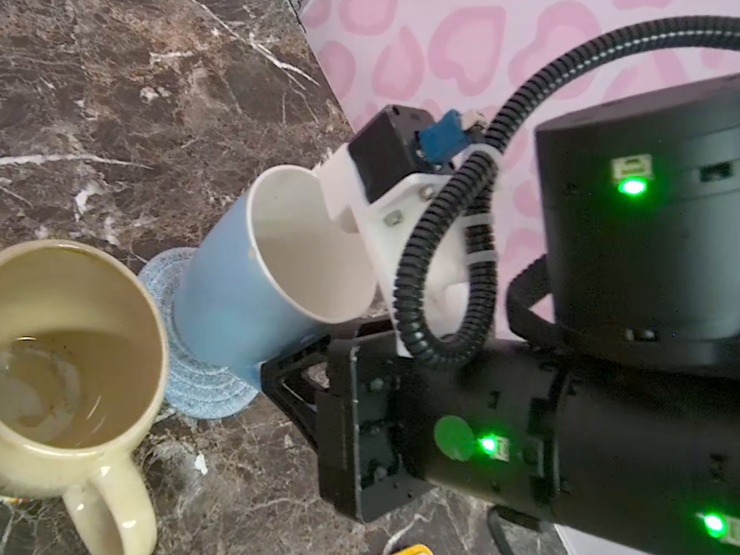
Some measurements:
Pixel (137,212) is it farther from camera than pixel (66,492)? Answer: Yes
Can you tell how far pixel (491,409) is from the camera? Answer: 19.7 cm
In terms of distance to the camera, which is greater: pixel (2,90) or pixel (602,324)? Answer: Pixel (2,90)
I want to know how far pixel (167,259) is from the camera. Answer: 34.5 cm
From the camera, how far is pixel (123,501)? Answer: 19.8 cm
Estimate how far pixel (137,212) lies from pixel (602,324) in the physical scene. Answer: 28.9 cm
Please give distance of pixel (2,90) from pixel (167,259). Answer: 14.4 cm
